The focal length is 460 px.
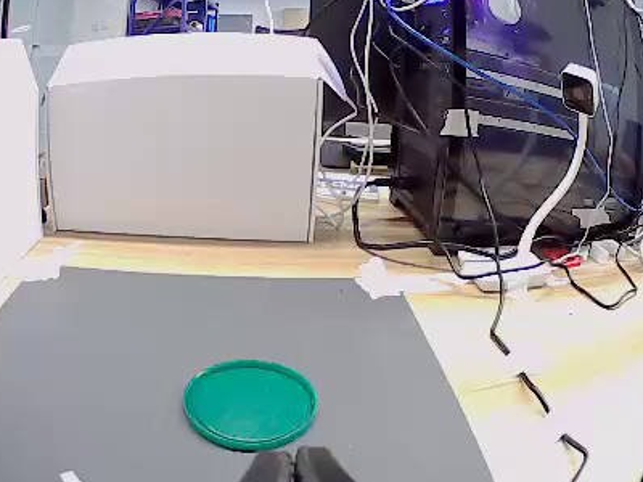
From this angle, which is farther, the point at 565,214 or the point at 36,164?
the point at 565,214

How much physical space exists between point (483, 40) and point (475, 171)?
15.4 cm

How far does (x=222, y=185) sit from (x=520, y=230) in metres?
0.37

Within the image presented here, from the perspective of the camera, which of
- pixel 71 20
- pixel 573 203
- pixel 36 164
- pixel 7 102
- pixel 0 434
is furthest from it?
pixel 71 20

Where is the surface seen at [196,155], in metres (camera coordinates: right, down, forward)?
(-0.136, -0.094, 0.485)

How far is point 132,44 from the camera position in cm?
47.4

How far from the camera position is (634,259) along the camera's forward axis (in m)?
0.51

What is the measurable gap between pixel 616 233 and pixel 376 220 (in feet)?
1.39

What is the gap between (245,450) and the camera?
0.768ft

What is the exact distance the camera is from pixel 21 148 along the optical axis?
412 mm

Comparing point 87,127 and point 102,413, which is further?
point 87,127

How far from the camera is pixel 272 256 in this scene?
19.57 inches

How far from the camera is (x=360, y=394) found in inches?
11.49

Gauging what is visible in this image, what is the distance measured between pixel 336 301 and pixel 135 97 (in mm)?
305

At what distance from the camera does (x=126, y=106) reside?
452 millimetres

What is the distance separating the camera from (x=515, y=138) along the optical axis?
0.48 metres

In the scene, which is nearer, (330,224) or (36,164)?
(36,164)

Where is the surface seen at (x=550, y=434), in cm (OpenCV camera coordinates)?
(16.4, 13.9, 22.9)

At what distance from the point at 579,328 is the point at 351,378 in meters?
0.24

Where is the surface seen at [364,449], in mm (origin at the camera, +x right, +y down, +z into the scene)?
(28, 126, 241)

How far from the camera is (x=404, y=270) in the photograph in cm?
47.7

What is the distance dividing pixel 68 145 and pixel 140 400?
0.35 m

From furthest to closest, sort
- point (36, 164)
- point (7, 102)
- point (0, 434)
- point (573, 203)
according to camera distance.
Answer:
1. point (573, 203)
2. point (36, 164)
3. point (7, 102)
4. point (0, 434)
